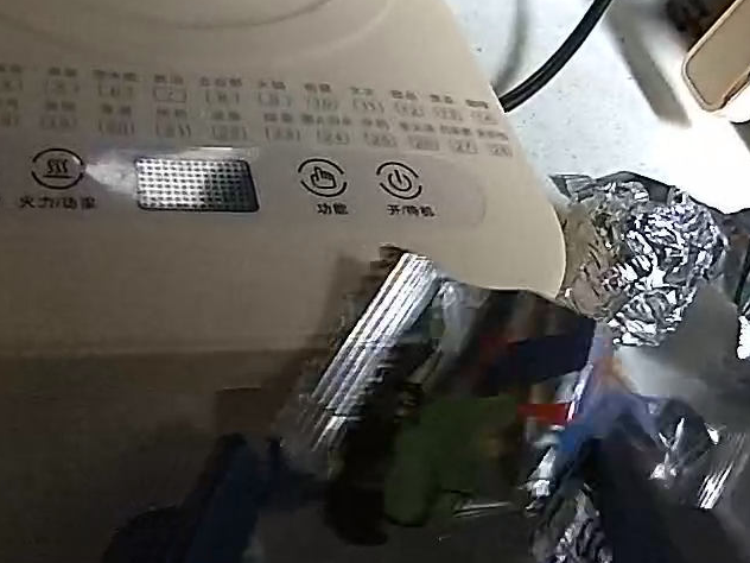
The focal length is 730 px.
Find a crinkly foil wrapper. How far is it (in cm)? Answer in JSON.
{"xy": [643, 244], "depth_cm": 17.2}
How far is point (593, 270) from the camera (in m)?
0.173
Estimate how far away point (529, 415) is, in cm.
10.0
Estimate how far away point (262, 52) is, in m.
0.166
